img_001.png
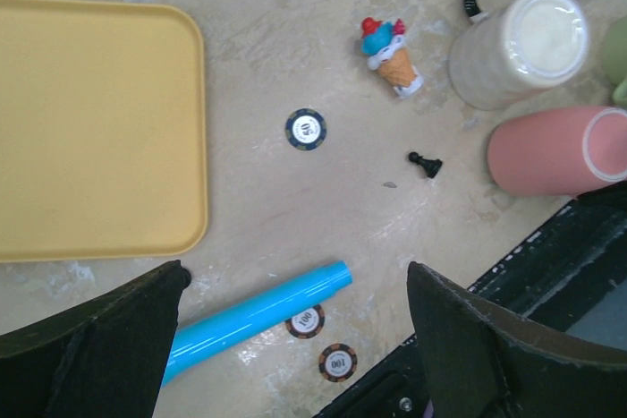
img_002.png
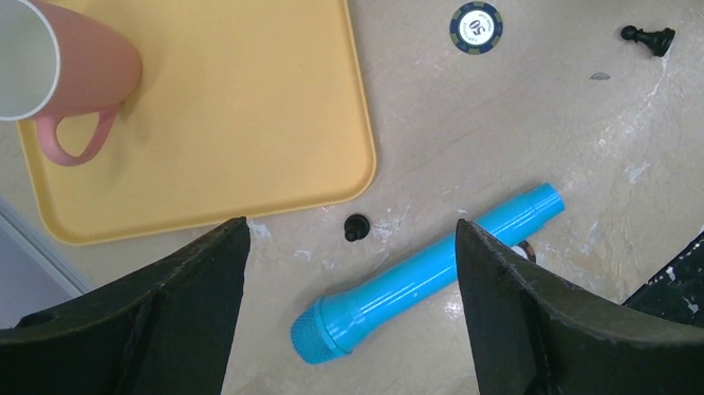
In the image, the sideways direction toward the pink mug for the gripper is left.
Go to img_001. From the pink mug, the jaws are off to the left as seen in the photo.
